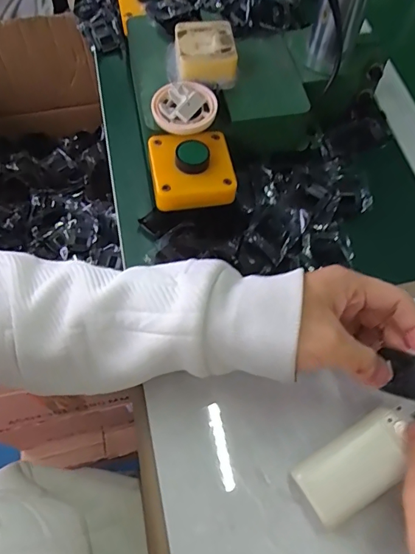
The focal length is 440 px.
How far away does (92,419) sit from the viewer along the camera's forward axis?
2.584ft

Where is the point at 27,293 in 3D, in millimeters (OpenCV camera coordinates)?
(-117, 11, 287)

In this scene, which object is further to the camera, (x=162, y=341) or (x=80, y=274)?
(x=80, y=274)

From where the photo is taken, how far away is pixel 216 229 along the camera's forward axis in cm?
38.4

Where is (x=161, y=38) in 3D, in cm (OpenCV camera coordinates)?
(-4.6, -23.9, 44.3)

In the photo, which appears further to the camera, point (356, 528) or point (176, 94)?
point (176, 94)

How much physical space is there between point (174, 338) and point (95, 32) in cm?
41.7

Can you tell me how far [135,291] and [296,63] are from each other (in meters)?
0.297

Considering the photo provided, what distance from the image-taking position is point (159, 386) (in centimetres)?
31.2

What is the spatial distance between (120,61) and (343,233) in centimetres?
32.9

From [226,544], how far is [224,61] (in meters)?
0.380

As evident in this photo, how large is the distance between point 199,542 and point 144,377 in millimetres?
113

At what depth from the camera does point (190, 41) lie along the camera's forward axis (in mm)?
402

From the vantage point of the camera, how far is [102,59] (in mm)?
516

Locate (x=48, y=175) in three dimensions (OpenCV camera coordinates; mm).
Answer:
(-240, -153, 666)

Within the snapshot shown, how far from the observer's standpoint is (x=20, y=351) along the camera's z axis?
28.2 cm

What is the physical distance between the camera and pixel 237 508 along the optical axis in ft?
0.985

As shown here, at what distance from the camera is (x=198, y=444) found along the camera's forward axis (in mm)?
312

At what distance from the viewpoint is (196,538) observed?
29.3cm

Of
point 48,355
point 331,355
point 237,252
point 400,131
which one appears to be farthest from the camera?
point 400,131

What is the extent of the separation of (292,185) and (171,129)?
0.125m

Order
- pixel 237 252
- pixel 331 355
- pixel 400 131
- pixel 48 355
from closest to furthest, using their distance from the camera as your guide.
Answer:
pixel 331 355, pixel 48 355, pixel 237 252, pixel 400 131

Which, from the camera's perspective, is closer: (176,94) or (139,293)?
(139,293)
